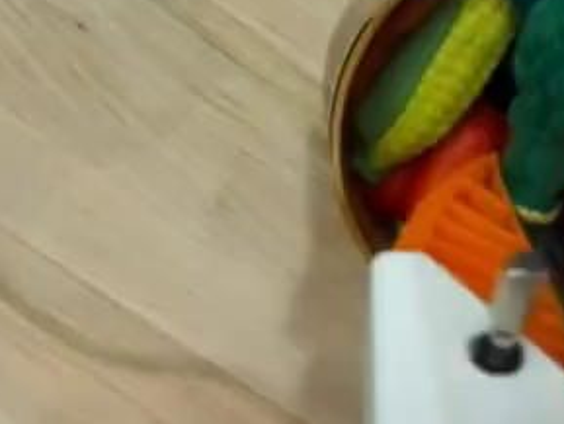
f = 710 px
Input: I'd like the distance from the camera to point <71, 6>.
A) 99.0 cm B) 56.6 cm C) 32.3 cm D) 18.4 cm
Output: C) 32.3 cm
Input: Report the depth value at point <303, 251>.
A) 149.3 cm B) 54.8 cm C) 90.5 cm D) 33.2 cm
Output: D) 33.2 cm
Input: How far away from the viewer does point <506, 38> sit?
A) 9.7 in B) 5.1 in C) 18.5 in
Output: A) 9.7 in
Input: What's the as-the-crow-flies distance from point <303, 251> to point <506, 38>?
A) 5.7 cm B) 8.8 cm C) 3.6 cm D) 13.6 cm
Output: D) 13.6 cm
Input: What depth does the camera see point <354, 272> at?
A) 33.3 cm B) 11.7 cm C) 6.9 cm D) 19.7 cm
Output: A) 33.3 cm
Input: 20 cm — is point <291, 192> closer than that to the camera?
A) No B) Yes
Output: A) No
